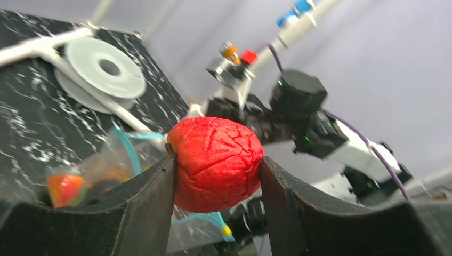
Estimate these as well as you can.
The wrinkled red fruit at (216, 163) is roughly 4.9cm across.
